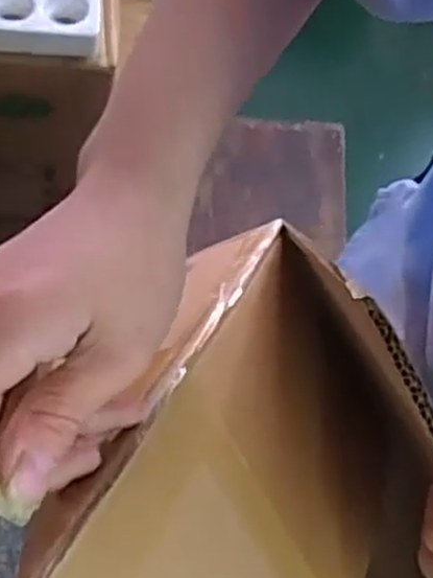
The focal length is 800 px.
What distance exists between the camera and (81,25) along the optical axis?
62.7 centimetres

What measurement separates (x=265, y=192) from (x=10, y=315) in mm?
1134

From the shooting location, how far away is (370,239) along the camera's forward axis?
1.599ft

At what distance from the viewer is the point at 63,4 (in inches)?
24.94

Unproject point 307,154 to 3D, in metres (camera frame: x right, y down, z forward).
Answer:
(0.150, -0.225, 1.352)

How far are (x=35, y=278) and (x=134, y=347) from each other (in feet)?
0.117

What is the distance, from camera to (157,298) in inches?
9.67

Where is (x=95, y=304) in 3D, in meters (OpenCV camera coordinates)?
(-0.036, 0.005, 0.236)

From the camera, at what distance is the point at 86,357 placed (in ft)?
0.771

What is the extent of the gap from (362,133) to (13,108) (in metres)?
0.973

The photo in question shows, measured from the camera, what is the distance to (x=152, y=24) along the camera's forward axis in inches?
12.57

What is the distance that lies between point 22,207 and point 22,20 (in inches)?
9.46

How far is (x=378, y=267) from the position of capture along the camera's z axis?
19.05 inches

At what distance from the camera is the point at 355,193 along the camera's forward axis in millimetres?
1602

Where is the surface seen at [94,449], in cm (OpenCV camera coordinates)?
(-4.2, 5.5, 27.4)

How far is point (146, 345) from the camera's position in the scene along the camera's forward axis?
241mm

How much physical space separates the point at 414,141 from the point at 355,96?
18.6 cm
